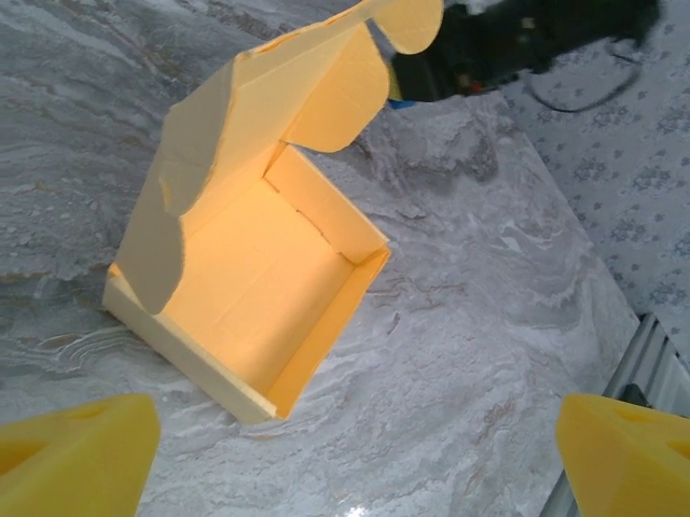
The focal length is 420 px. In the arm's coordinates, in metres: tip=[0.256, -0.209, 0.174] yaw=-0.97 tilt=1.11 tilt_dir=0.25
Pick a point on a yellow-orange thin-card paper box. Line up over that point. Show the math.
Yellow-orange thin-card paper box: at (248, 263)
Going straight down, the gripper lands at: (170, 472)
Offset right in the image ≈ 0.022 m
Offset up in the image ≈ 0.126 m
Image right, in the arm's axes = (cos(yaw), sin(yaw)) = (cos(-0.97), sin(-0.97)) = (0.565, -0.825)
Image up, in the arm's axes = (-sin(yaw), cos(yaw)) = (0.825, 0.565)
Move = offset right · image right + offset up · image up = 0.022 · (0.565, -0.825) + 0.126 · (0.825, 0.565) = (0.116, 0.053) m
New position = tip + move = (0.256, -0.209) + (0.116, 0.053) = (0.372, -0.156) m
Length of the move = √(0.116² + 0.053²) = 0.128 m
Already lined up (within 0.02 m)? 0.128 ≥ 0.02, so no
